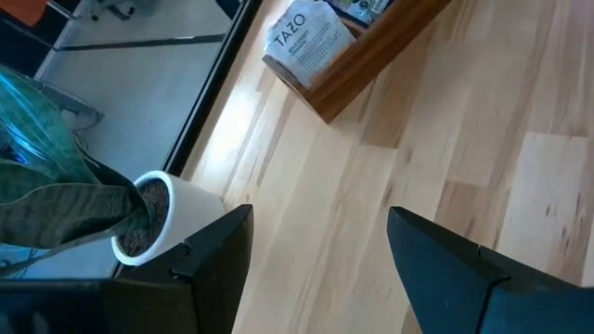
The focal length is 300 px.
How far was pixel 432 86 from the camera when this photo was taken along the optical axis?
0.898ft

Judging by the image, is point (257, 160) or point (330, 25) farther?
point (257, 160)

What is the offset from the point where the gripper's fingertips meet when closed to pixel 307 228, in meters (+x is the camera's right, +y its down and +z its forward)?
(-0.002, 0.037, 0.175)

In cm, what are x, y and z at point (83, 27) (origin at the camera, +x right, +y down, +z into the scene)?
(-296.1, -195.2, 407.5)

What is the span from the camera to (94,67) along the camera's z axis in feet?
10.995

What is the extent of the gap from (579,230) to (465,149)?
87 millimetres

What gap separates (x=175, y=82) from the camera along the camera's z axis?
2.348 meters

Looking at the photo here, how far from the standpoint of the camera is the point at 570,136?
0.208 metres

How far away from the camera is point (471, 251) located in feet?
0.238

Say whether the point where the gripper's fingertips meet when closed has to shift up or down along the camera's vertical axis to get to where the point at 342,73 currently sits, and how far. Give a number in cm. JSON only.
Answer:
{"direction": "up", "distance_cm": 10.9}

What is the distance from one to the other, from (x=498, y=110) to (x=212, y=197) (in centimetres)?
29.0

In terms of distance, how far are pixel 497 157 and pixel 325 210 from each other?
146 millimetres

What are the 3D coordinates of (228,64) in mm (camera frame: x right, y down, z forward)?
(-104, -155, 442)

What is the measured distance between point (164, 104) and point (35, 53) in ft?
8.886

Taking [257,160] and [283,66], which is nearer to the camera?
[283,66]

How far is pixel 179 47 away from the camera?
8.322 ft

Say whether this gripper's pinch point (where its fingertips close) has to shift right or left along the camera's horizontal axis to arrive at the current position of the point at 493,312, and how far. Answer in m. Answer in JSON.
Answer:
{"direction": "right", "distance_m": 0.028}

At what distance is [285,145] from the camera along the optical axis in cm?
33.7

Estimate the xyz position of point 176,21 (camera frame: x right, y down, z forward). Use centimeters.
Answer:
(-113.4, -137.3, 276.8)

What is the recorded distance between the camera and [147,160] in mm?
2141

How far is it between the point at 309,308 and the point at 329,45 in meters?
0.237

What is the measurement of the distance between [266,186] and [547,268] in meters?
0.242

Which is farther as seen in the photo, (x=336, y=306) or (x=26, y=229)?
(x=336, y=306)

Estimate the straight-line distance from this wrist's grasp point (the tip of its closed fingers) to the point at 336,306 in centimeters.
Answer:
16.6

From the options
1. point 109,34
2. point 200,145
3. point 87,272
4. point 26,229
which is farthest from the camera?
point 109,34

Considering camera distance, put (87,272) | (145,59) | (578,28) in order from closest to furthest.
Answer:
(578,28) → (87,272) → (145,59)

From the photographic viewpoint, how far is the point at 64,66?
3.854m
